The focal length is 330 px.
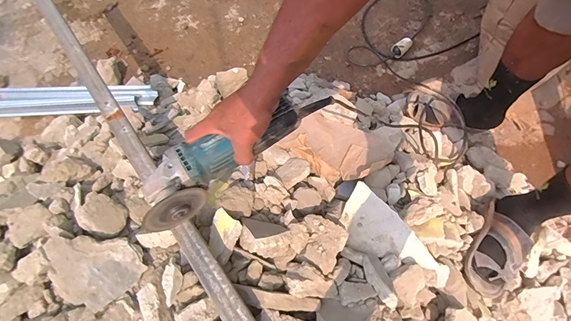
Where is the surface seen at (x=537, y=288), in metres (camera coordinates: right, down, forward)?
(0.538, 0.273, 0.709)

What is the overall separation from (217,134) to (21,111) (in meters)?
0.929

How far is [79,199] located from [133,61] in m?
0.695

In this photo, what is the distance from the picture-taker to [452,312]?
0.564 meters

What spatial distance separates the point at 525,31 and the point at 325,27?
0.531 meters

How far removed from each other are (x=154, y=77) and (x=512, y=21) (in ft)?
3.312

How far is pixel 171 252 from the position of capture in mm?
550

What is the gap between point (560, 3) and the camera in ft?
1.805

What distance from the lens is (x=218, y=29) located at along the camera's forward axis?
3.841 feet

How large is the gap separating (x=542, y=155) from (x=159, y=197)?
98.1cm

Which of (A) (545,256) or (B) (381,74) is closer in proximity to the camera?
(A) (545,256)

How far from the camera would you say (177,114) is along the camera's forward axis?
767 mm

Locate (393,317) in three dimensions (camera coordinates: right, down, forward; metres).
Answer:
(0.167, 0.243, 0.515)

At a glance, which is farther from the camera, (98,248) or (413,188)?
(413,188)

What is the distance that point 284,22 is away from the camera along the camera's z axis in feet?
1.238

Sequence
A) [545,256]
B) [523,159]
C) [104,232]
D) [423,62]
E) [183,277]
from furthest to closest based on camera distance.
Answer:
[423,62]
[523,159]
[545,256]
[104,232]
[183,277]

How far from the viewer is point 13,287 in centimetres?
53.6

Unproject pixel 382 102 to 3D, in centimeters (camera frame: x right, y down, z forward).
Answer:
(28.3, -17.0, 96.7)

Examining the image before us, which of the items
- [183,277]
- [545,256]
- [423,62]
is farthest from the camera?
[423,62]

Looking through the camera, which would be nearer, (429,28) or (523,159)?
(523,159)

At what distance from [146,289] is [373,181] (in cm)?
44.9

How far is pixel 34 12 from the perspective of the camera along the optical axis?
1.258 metres

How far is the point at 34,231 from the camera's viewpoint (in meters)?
0.551
